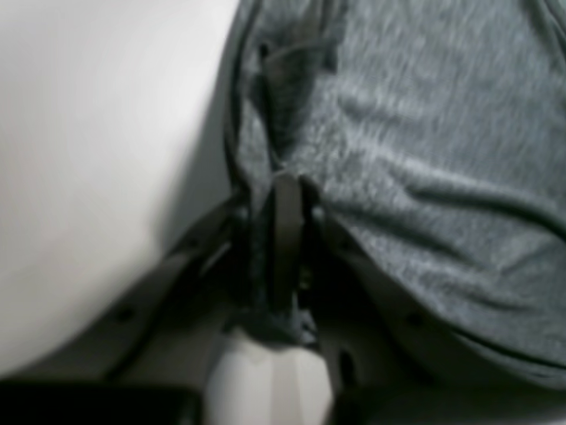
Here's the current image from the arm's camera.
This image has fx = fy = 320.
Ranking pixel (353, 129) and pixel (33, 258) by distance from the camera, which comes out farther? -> Pixel (353, 129)
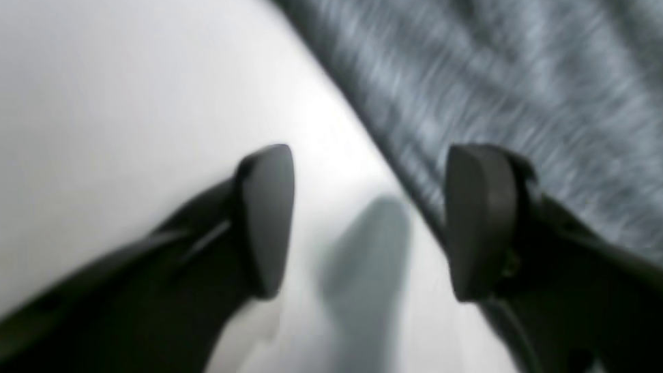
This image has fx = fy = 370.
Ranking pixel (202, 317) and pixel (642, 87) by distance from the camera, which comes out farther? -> Pixel (642, 87)
